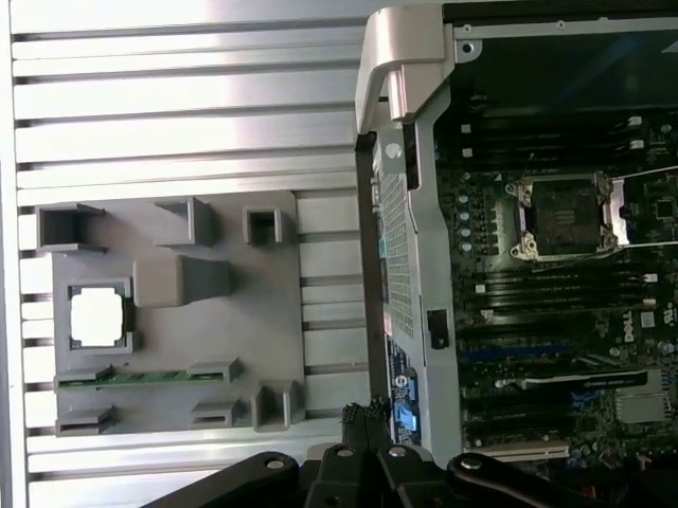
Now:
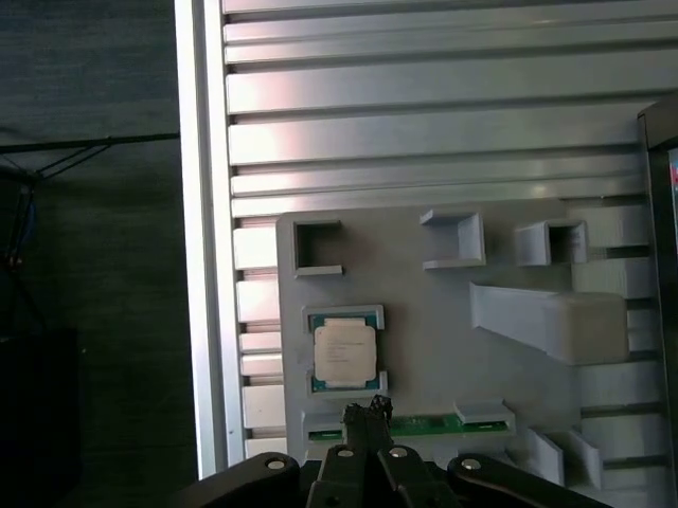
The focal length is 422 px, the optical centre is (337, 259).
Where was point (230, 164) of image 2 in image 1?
[17, 161]
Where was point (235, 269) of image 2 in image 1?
[20, 249]
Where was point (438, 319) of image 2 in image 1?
hidden
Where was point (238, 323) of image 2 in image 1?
[21, 294]
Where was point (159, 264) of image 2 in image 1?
hidden
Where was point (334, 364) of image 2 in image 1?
[87, 326]
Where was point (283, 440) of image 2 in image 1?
[53, 392]
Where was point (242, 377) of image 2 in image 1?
[23, 340]
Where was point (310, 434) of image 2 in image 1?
[60, 383]
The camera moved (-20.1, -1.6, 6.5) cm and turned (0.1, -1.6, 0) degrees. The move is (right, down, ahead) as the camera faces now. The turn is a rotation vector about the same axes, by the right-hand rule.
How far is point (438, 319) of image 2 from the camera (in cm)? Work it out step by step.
Same point in image 1: hidden, so can't triangulate
Depth by eye ≈ 31.0 cm
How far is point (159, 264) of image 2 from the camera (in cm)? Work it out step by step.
Same point in image 1: hidden, so can't triangulate
Depth by eye ≈ 116.2 cm
